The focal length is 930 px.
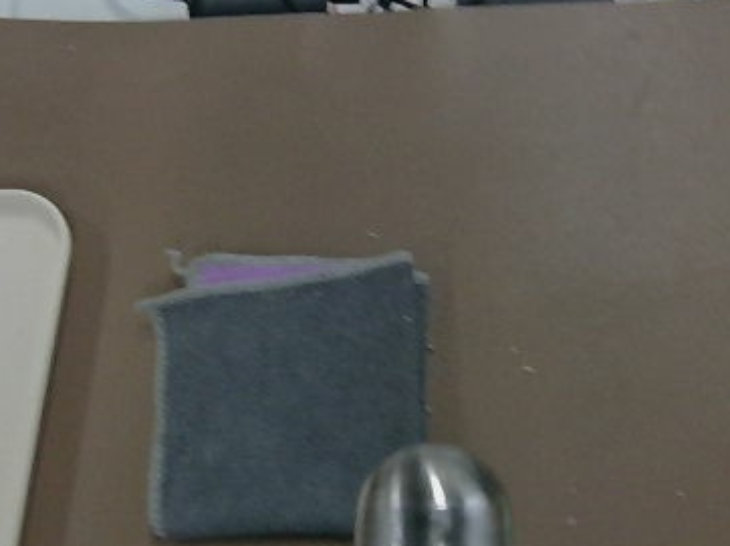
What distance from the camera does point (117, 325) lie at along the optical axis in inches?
17.12

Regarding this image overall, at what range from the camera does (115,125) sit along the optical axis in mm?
463

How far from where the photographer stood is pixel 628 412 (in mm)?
397

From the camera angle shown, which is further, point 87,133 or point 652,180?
point 87,133

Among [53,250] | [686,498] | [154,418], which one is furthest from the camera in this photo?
[53,250]

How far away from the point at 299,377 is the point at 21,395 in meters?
0.13

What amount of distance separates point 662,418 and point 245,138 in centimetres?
23.0

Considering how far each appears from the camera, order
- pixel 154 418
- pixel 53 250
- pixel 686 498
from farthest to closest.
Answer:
pixel 53 250 > pixel 154 418 > pixel 686 498

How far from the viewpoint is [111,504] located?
0.42 meters

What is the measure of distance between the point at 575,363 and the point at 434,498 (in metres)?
0.31

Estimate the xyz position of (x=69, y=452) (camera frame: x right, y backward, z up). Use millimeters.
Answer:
(-134, -424, -81)

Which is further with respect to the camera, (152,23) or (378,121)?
(152,23)

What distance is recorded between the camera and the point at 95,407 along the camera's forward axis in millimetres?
427

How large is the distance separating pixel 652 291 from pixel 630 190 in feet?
0.15

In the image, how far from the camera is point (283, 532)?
397 mm

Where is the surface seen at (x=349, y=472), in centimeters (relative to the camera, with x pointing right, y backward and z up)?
(-0.6, -39.5, -8.4)

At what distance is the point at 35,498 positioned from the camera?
421mm

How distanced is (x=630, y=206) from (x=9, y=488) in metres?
0.31

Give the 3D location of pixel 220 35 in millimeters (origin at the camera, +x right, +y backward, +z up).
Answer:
(-73, -469, 121)

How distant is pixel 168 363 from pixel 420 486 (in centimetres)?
32.5

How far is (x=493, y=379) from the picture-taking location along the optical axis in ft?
1.34

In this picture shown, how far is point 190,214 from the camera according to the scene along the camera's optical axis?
0.44 m

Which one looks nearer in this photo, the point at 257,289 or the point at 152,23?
the point at 257,289
